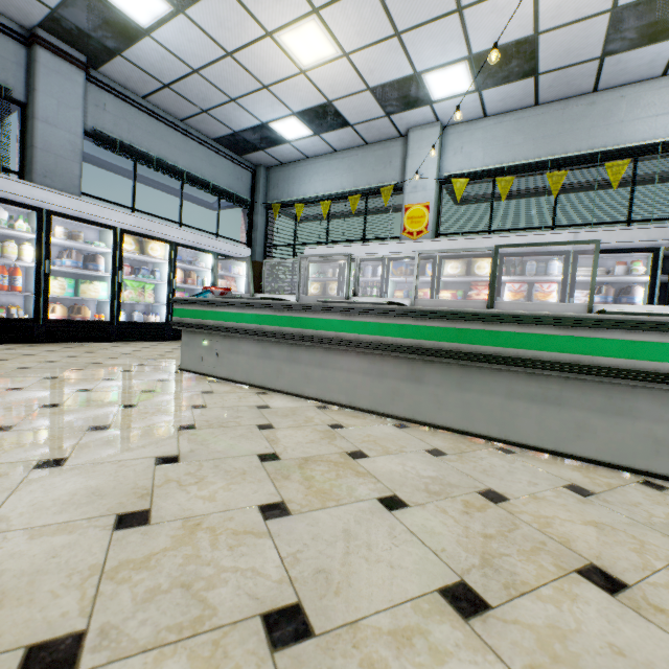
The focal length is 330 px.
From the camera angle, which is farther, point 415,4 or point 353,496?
point 415,4

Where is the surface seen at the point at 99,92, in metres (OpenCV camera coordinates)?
(-4.46, -4.60, 6.36)

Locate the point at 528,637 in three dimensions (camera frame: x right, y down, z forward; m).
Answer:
(0.43, 0.68, 0.75)

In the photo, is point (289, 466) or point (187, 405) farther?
point (187, 405)

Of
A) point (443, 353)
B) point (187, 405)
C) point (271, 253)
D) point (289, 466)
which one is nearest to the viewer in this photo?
point (289, 466)

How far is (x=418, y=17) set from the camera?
186 inches

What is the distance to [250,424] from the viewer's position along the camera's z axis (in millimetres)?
2035

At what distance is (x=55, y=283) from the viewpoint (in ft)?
17.2

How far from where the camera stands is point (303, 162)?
9.22 meters

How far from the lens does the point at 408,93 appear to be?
6289 mm

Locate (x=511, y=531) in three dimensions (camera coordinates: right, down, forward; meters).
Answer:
(0.60, 0.67, 1.14)

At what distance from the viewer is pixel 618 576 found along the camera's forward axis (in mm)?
958

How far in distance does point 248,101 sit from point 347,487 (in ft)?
26.0

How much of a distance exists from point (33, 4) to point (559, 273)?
9037mm

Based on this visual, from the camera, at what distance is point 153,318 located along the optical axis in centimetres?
663

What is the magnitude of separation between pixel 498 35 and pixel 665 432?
5911 mm

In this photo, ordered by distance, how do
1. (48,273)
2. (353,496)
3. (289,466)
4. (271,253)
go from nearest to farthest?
(353,496) < (289,466) < (48,273) < (271,253)

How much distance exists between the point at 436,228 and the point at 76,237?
22.3ft

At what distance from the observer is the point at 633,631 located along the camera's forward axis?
2.56 feet

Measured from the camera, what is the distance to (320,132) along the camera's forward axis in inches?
307

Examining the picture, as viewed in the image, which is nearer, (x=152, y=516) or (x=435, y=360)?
(x=152, y=516)

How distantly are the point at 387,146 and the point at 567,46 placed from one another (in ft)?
12.1

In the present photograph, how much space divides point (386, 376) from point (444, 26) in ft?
17.9
